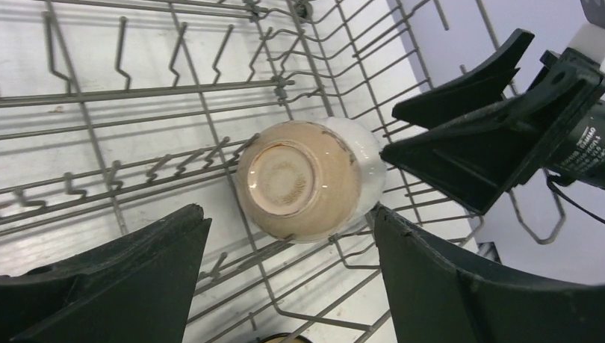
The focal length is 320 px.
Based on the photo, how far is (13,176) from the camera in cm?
25.4

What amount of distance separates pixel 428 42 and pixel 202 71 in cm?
55.3

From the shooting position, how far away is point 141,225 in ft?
0.998

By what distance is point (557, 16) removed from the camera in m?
0.562

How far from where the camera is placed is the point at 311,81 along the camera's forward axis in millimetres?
495

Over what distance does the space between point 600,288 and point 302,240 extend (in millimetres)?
236

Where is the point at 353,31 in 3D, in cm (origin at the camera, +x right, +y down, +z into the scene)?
(9.5, -26.1, 60.4)

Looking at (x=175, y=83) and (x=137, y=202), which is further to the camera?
(x=175, y=83)

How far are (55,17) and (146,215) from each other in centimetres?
20.4

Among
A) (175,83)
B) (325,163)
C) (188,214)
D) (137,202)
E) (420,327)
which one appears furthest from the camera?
(175,83)

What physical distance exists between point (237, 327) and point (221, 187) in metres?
0.151

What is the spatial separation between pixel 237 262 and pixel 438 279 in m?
0.302

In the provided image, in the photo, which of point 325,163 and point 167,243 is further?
point 325,163

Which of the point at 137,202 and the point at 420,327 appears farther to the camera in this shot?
the point at 137,202

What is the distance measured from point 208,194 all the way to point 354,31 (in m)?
0.431

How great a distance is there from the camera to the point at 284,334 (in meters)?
0.317

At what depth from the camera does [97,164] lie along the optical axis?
0.294 m

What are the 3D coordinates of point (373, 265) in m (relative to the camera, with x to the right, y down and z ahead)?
(0.105, 0.138, 0.473)

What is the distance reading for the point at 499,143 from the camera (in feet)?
0.669

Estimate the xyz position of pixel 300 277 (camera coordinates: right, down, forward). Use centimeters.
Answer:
(-0.2, 13.2, 40.1)

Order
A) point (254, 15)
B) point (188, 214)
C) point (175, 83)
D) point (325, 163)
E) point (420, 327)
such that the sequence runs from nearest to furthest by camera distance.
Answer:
point (420, 327) < point (188, 214) < point (325, 163) < point (175, 83) < point (254, 15)

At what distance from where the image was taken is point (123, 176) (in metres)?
0.305

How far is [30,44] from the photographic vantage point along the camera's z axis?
11.12 inches
